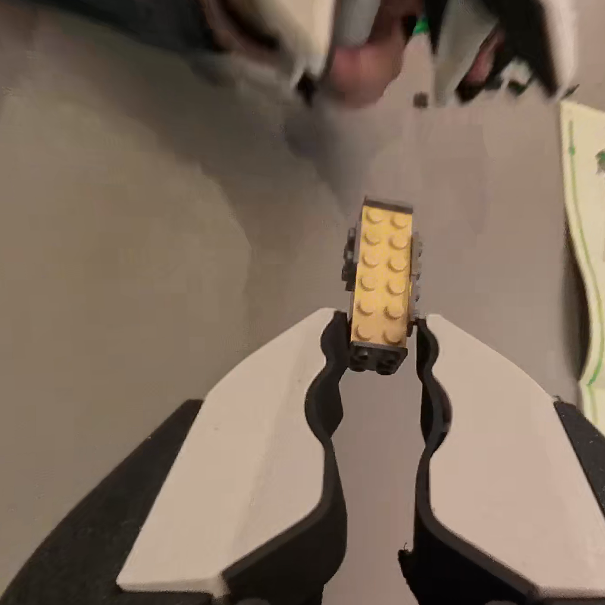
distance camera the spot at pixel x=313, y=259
24.1 cm

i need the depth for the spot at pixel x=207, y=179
25.6 cm

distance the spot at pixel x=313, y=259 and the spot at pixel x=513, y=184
13.1 cm

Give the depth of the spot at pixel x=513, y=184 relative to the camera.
27.2 cm

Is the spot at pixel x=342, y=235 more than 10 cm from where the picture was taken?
yes

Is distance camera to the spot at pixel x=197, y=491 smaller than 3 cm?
no

